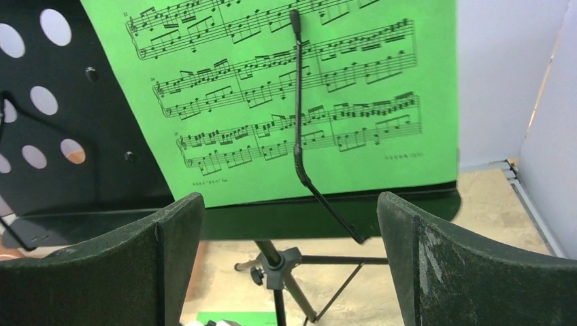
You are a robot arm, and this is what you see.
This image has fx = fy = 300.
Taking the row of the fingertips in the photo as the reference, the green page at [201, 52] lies above it.
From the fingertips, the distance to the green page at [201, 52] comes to 10.8 cm.
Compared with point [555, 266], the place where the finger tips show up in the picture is higher.
